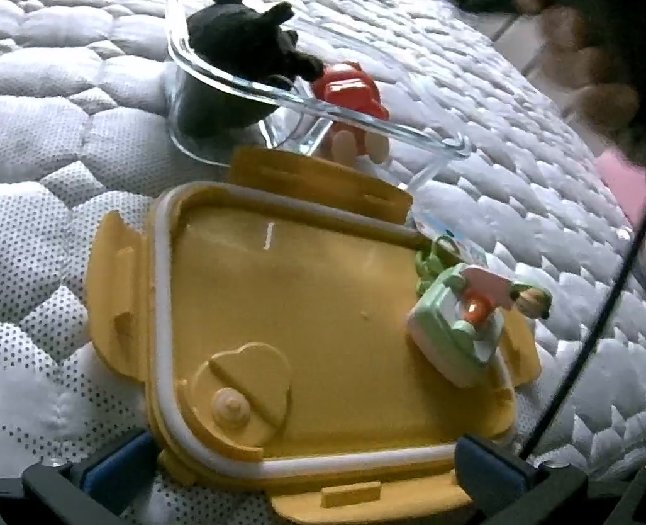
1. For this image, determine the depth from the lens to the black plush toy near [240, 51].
0.22 m.
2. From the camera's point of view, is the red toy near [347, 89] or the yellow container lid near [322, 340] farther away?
The red toy.
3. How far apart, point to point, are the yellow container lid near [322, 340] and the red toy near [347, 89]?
0.15 m.
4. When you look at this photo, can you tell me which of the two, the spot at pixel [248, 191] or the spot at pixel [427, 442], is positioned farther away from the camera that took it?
The spot at pixel [248, 191].
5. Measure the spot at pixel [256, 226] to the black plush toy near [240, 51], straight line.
0.09 m.
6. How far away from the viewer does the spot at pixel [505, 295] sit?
0.22 m.
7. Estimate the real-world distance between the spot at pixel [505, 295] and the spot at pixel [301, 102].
0.13 m.
